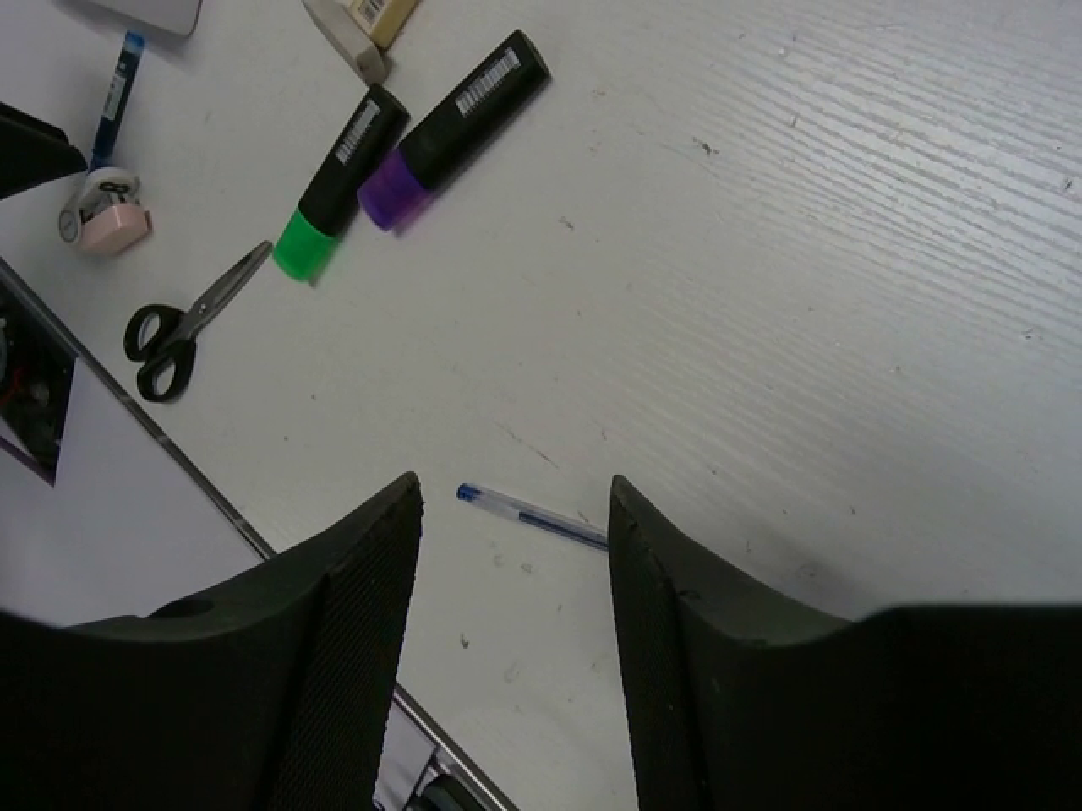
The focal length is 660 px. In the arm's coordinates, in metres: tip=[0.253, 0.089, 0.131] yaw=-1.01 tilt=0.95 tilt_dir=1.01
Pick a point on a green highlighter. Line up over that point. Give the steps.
Green highlighter: pixel (325, 212)
Spot straight below the gripper: (693, 442)
Error right in the picture ≈ -0.185 m
Error up in the picture ≈ 0.106 m
Picture right, in the arm's axes = (cos(yaw), sin(yaw)) = (cos(-1.01), sin(-1.01)) = (0.532, -0.847)
Picture up, in the arm's axes = (-sin(yaw), cos(yaw)) = (0.847, 0.532)
Move = error right × picture right + error up × picture up = -0.185 × (0.532, -0.847) + 0.106 × (0.847, 0.532) = (-0.009, 0.213) m
New position = tip + move = (0.253, 0.089) + (-0.009, 0.213) = (0.244, 0.302) m
Distance to move = √((-0.009)² + 0.213²) = 0.213 m
Lined up to begin with (within 0.02 m)? 0.213 ≥ 0.02, so no
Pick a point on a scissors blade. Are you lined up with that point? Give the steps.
Scissors blade: pixel (220, 294)
Spot straight below the gripper: (693, 442)
Error right in the picture ≈ -0.295 m
Error up in the picture ≈ 0.072 m
Picture right, in the arm's axes = (cos(yaw), sin(yaw)) = (cos(-1.01), sin(-1.01)) = (0.532, -0.847)
Picture up, in the arm's axes = (-sin(yaw), cos(yaw)) = (0.847, 0.532)
Move = error right × picture right + error up × picture up = -0.295 × (0.532, -0.847) + 0.072 × (0.847, 0.532) = (-0.096, 0.288) m
New position = tip + move = (0.253, 0.089) + (-0.096, 0.288) = (0.157, 0.377) m
Distance to move = √((-0.096)² + 0.288²) = 0.304 m
Lined up (within 0.02 m)? 0.304 ≥ 0.02, so no
